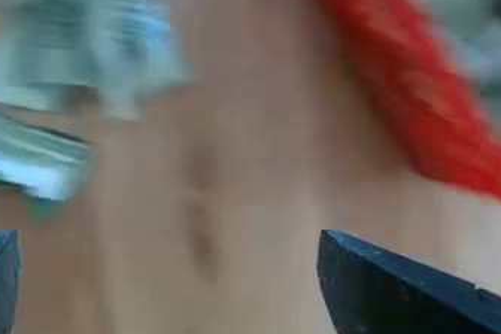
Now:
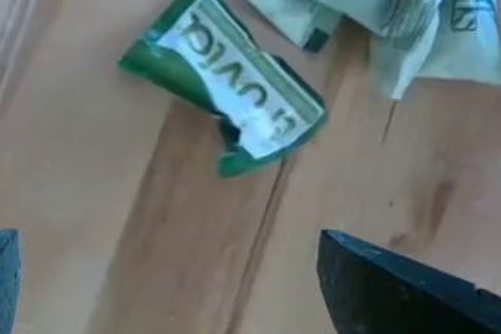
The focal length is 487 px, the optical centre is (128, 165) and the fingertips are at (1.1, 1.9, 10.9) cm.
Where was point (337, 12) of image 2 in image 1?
[60, 84]
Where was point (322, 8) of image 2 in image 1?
[50, 85]
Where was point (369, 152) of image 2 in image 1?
[140, 160]
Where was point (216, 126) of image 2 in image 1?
[24, 192]
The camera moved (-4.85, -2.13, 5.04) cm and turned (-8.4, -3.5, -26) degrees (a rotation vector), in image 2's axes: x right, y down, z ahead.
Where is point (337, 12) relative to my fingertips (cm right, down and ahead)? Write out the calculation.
In image 1: (60, 84)
Lens distortion: small
Without the rotation = (60, 84) rotated by (8.4, 3.5, 26) degrees = (147, -5)
Parallax in x = 147 - 337 = -190 px
Pixels from centre = 147 - 128 = 19 px
Depth = (focal length * move right - pixels from centre * move ahead) / parallax = (487 * (-4.85) - 19 * 5.04) / (-190) = (-2361.95 - 95.76) / (-190) = -2457.71 / (-190) = 12.9 cm
Right of the camera = (x - centre x) * depth / focal length = (337 - 128) * 12.9 / 487 = 5.5 cm
Down from the camera = (y - centre y) * depth / focal length = (12 - 165) * 12.9 / 487 = -4.1 cm
From the fingertips = (right, down, depth) - fingertips = (5.5, -4.1, 12.9) - (1.1, 1.9, 10.9) = (4.4, -6.0, 2.0) cm
Would closing now pinch that exact spot? no
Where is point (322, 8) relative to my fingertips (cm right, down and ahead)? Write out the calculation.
In image 1: (50, 85)
Lens distortion: small
Without the rotation = (50, 85) rotated by (8.4, 3.5, 26) degrees = (137, -8)
Parallax in x = 137 - 322 = -185 px
Pixels from centre = 137 - 128 = 9 px
Depth = (focal length * move right - pixels from centre * move ahead) / parallax = (487 * (-4.85) - 9 * 5.04) / (-185) = (-2361.95 - 45.36) / (-185) = -2407.31 / (-185) = 13.0 cm
Right of the camera = (x - centre x) * depth / focal length = (322 - 128) * 13.0 / 487 = 5.2 cm
Down from the camera = (y - centre y) * depth / focal length = (8 - 165) * 13.0 / 487 = -4.2 cm
From the fingertips = (right, down, depth) - fingertips = (5.2, -4.2, 13.0) - (1.1, 1.9, 10.9) = (4.1, -6.1, 2.1) cm
Would closing now pinch that exact spot? no
